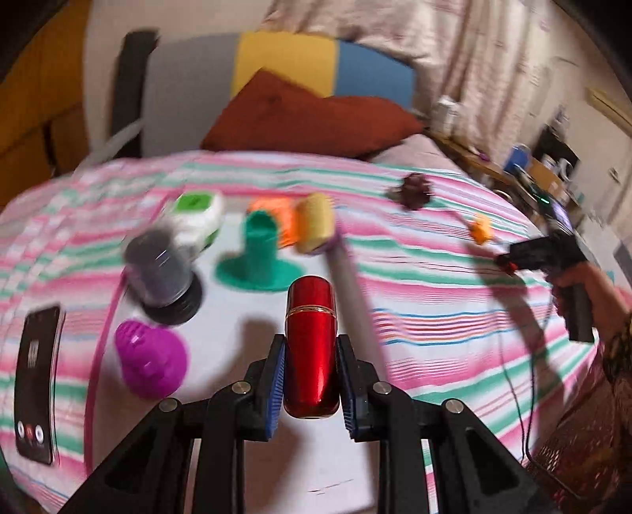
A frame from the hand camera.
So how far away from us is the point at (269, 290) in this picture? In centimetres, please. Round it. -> 20 cm
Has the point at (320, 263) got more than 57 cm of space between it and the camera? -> no
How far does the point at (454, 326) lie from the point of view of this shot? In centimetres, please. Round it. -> 21 cm
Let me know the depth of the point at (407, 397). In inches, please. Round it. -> 3 in
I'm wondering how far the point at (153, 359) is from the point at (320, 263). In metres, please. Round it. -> 0.17 m
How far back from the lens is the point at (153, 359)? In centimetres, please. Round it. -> 12 cm
